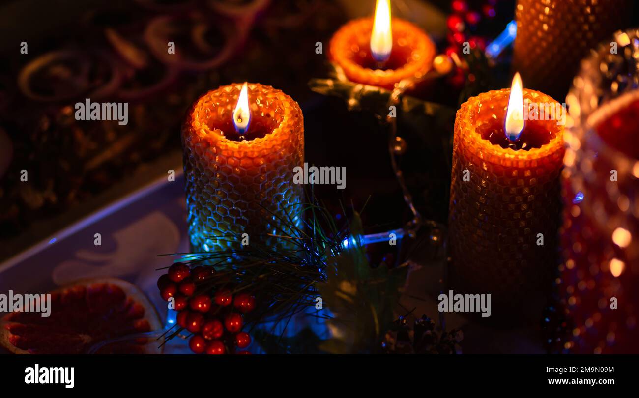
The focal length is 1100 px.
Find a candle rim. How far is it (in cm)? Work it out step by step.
Position in the image: (238, 87)
Endpoints: (187, 121), (300, 108)
Size in the image = sqrt((300 - 187)**2 + (121 - 108)**2) = 114 px
Physical size ~ 4.8 cm
Distance = focal length * physical size / size in the image = 1100 * 4.8 / 114 = 46.3 cm
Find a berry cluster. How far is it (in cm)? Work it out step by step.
Position in the image: (206, 310)
Endpoints: (169, 268), (246, 352)
Size in the image = sqrt((246 - 169)**2 + (352 - 268)**2) = 114 px
Physical size ~ 4.8 cm
Distance = focal length * physical size / size in the image = 1100 * 4.8 / 114 = 46.3 cm
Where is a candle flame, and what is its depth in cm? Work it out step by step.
Position in the image: (515, 110)
Endpoints: (512, 140), (517, 72)
Size in the image = sqrt((517 - 512)**2 + (140 - 72)**2) = 68 px
Physical size ~ 2.8 cm
Distance = focal length * physical size / size in the image = 1100 * 2.8 / 68 = 45.3 cm
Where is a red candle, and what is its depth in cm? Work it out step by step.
Position in the image: (504, 197)
Endpoints: (498, 316), (515, 76)
Size in the image = sqrt((515 - 498)**2 + (316 - 76)**2) = 241 px
Physical size ~ 10.1 cm
Distance = focal length * physical size / size in the image = 1100 * 10.1 / 241 = 46.1 cm
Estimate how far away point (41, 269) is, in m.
0.519
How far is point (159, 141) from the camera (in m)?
0.604
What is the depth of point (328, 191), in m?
0.537
